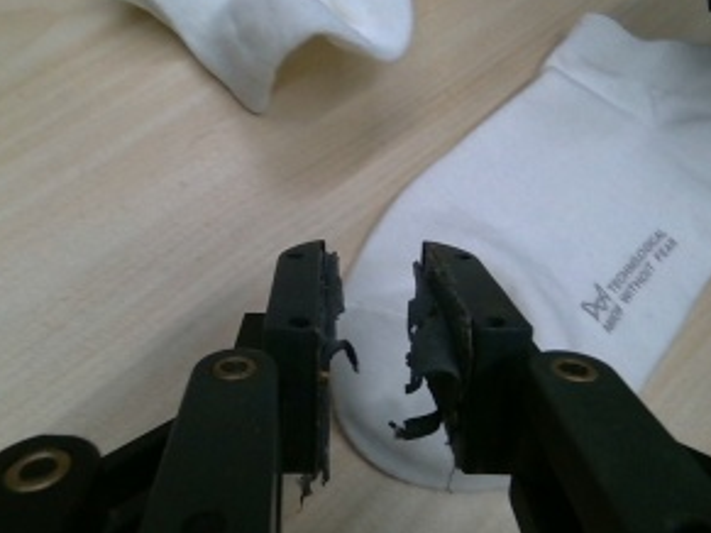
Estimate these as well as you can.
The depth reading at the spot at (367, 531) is 114 millimeters.
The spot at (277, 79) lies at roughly 158 millimeters from the camera.
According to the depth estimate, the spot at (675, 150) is 185 millimeters from the camera.
